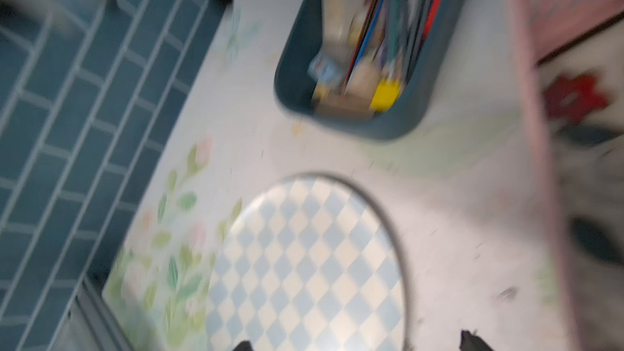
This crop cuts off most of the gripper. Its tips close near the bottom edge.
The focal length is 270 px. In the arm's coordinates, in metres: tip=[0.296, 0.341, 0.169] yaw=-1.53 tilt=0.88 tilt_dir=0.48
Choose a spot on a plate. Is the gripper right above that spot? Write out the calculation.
Plate: at (306, 295)
Where the gripper would land: (439, 313)
Gap right in the image ≈ -0.137 m
Gap up in the image ≈ 0.011 m
Image right, in the arm's axes = (cos(yaw), sin(yaw)) = (cos(-1.53), sin(-1.53)) = (0.041, -0.999)
Image up, in the arm's axes = (-sin(yaw), cos(yaw)) = (0.999, 0.041)
Move = gap right * image right + gap up * image up = -0.137 * (0.041, -0.999) + 0.011 * (0.999, 0.041) = (0.005, 0.137) m
Goal = tip + move = (0.296, 0.341) + (0.005, 0.137) = (0.301, 0.478) m
Distance to move = sqrt(0.005^2 + 0.137^2) = 0.137 m
Lined up (within 0.02 m)? 0.137 >= 0.02, so no
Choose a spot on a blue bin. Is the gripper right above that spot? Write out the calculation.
Blue bin: at (393, 123)
Where the gripper would land: (439, 313)
Gap right in the image ≈ -0.021 m
Gap up in the image ≈ 0.154 m
Image right, in the arm's axes = (cos(yaw), sin(yaw)) = (cos(-1.53), sin(-1.53)) = (0.041, -0.999)
Image up, in the arm's axes = (-sin(yaw), cos(yaw)) = (0.999, 0.041)
Move = gap right * image right + gap up * image up = -0.021 * (0.041, -0.999) + 0.154 * (0.999, 0.041) = (0.153, 0.027) m
Goal = tip + move = (0.296, 0.341) + (0.153, 0.027) = (0.449, 0.368) m
Distance to move = sqrt(0.153^2 + 0.027^2) = 0.155 m
Lined up (within 0.02 m)? 0.155 >= 0.02, so no
